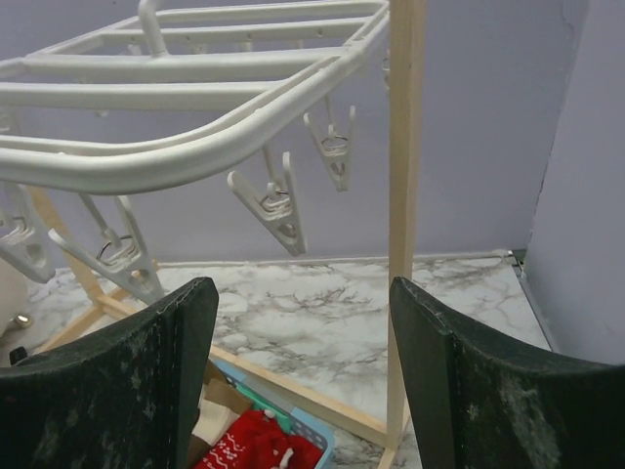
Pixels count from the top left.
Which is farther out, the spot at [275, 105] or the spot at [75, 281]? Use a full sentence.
Of the pair the spot at [275, 105] and the spot at [75, 281], the one farther out is the spot at [75, 281].

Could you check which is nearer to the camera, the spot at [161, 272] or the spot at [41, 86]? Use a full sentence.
Looking at the spot at [161, 272] and the spot at [41, 86], the camera sits closer to the spot at [41, 86].

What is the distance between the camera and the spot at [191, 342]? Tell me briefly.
The depth of the spot at [191, 342] is 4.7 in.

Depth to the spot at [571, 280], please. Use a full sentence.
The camera is separated from the spot at [571, 280] by 22.7 in.

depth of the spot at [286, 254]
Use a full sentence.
The range from the camera to the spot at [286, 254] is 31.7 in.

